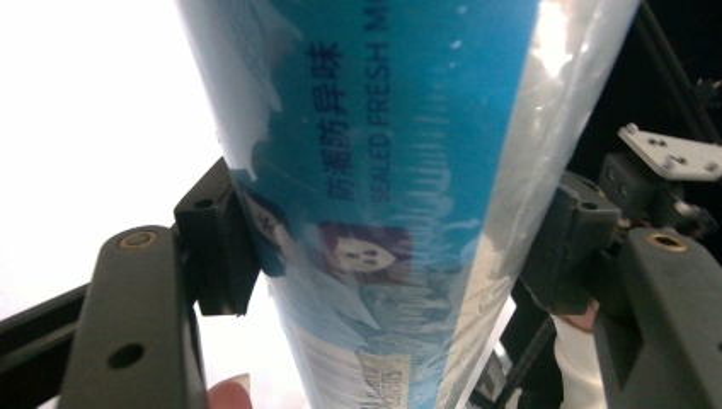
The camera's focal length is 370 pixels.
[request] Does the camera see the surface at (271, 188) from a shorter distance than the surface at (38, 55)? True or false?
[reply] true
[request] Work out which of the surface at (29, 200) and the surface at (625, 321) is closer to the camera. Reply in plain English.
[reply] That's the surface at (625, 321).
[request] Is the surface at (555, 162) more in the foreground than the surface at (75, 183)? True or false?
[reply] true
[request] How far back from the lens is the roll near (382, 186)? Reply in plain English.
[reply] I'd say 5.8cm.
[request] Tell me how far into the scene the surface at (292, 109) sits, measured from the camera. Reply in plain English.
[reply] Maybe 5.3cm.
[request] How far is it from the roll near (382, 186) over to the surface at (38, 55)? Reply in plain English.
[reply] About 27.6cm.
